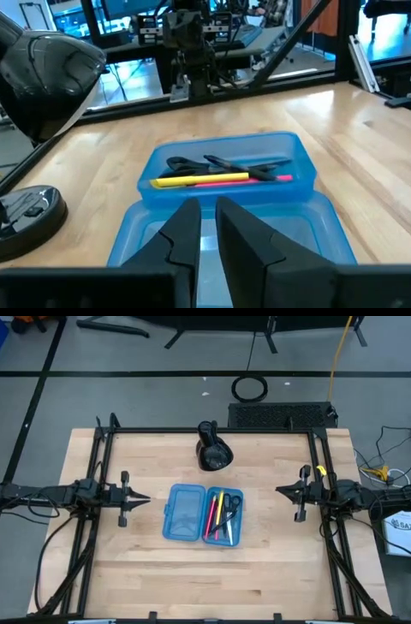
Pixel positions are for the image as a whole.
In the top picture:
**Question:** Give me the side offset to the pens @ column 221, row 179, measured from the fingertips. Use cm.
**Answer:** Something like 4.3 centimeters to the right.

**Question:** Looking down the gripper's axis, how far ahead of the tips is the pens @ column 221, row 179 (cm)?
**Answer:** It's 22.6 centimeters.

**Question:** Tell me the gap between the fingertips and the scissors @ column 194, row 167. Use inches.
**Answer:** The scissors @ column 194, row 167 is 11.9 inches away.

